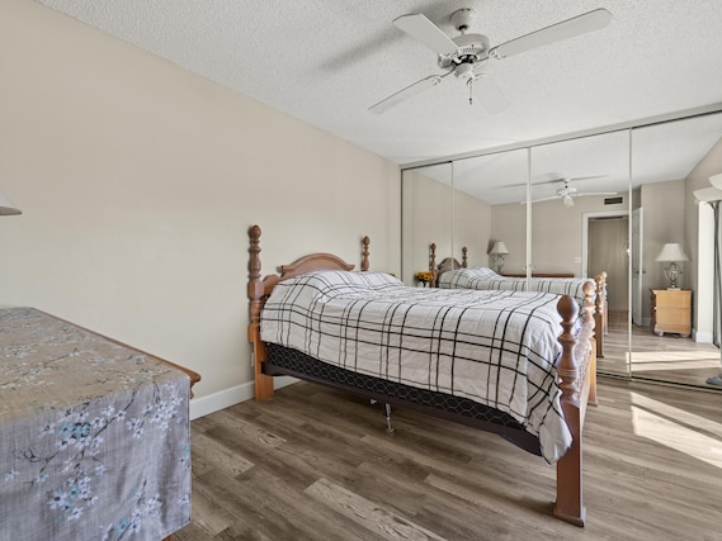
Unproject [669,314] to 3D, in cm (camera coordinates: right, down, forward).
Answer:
(286, 41, 345)

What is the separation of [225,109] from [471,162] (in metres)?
2.72

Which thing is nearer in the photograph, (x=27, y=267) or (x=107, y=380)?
(x=107, y=380)

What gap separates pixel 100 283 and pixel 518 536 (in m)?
2.36

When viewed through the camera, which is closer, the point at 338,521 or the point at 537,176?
the point at 338,521

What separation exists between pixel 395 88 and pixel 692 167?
282 cm

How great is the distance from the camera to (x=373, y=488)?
1726mm

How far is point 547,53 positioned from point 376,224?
7.81 feet

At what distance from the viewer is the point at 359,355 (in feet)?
7.15

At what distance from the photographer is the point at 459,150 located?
407cm

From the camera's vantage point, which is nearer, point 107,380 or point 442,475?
point 107,380

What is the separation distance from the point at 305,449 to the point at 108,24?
2613 mm

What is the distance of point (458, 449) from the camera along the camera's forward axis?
6.90 ft

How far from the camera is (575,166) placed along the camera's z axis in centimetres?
381

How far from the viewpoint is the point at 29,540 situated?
558mm

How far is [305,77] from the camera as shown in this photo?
2.56 m

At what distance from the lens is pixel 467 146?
394 centimetres

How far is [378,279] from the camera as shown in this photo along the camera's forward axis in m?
3.46

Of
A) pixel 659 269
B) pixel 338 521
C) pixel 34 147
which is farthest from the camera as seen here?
pixel 659 269

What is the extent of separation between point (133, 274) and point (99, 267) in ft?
0.59

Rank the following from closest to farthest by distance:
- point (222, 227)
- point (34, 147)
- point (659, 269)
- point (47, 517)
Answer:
point (47, 517)
point (34, 147)
point (222, 227)
point (659, 269)

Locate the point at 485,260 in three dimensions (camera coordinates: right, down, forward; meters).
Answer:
(1.43, -0.12, 4.24)

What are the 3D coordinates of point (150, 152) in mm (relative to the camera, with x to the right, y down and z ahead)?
(-1303, -729, 2234)
